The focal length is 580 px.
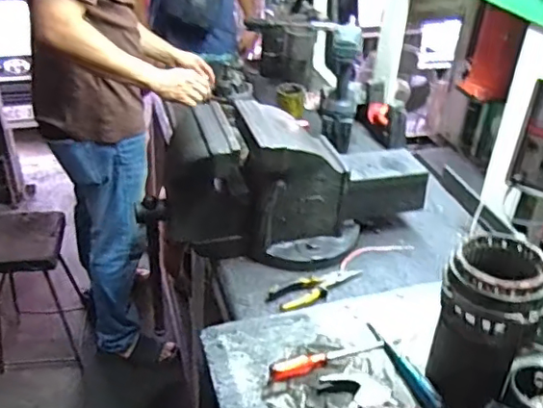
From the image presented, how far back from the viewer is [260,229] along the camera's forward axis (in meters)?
1.095

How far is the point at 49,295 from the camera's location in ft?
6.498

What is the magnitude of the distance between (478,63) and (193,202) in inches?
37.06

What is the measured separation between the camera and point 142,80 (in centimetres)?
133.6

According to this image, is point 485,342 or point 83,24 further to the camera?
point 83,24

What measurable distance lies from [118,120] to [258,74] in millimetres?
632

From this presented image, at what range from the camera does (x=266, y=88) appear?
6.273 feet

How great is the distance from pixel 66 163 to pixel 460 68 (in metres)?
1.182

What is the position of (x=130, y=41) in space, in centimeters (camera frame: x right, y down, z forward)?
(-36.2, -41.7, 148.8)

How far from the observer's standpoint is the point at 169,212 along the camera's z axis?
3.601ft

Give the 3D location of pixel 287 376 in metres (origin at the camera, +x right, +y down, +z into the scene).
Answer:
(0.023, 0.256, 0.857)

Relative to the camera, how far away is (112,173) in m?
1.570

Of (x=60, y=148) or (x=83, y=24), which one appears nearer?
(x=83, y=24)

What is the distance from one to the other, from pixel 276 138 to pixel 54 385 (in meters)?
1.287

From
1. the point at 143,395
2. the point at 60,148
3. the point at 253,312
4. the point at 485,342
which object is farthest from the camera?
the point at 143,395

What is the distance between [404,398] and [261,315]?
0.963 ft

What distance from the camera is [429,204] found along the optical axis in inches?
53.85

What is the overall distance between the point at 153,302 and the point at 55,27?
101.5 centimetres

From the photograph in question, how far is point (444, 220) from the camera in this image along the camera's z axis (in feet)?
4.450

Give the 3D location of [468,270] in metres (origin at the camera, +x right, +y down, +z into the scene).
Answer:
(0.249, 0.085, 0.732)

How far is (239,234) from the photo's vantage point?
1.118 meters

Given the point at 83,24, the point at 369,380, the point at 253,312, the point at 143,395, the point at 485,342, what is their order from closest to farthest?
the point at 485,342 → the point at 369,380 → the point at 253,312 → the point at 83,24 → the point at 143,395

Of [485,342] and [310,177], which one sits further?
[310,177]
